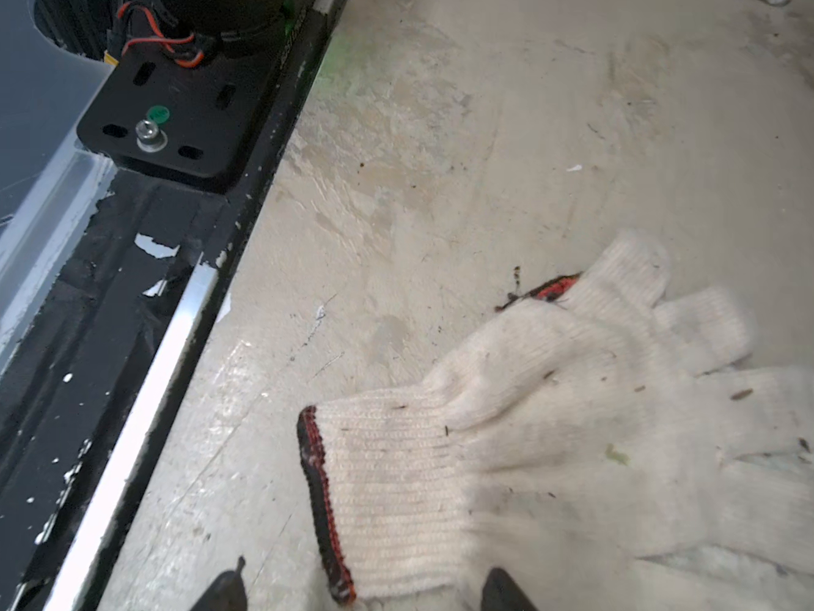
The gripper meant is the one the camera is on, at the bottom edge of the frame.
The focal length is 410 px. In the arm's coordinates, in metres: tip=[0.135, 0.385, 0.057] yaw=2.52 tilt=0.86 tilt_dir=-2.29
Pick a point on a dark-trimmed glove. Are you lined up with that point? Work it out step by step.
Dark-trimmed glove: pixel (505, 468)
Spot straight below the gripper: (348, 577)
Offset right in the image ~ 0.059 m
Offset up in the image ~ 0.034 m
Image right, in the arm's axes = (cos(yaw), sin(yaw)) = (cos(2.52), sin(2.52)) = (-0.813, 0.582)
Image up, in the arm's axes = (-sin(yaw), cos(yaw)) = (-0.582, -0.813)
Move = offset right * image right + offset up * image up = 0.059 * (-0.813, 0.582) + 0.034 * (-0.582, -0.813) = (-0.068, 0.007) m
New position = tip + move = (0.135, 0.385) + (-0.068, 0.007) = (0.067, 0.392) m
Length of the move = sqrt((-0.068)**2 + 0.007**2) = 0.068 m
Lined up (within 0.02 m)? 0.068 >= 0.02, so no
